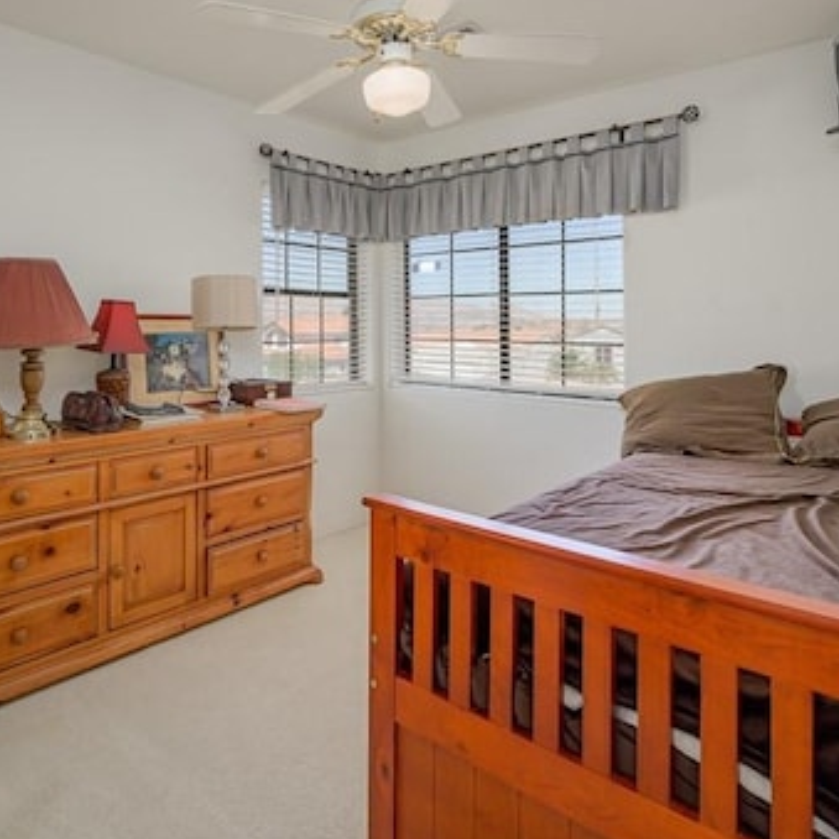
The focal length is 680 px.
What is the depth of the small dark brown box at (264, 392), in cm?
342.3
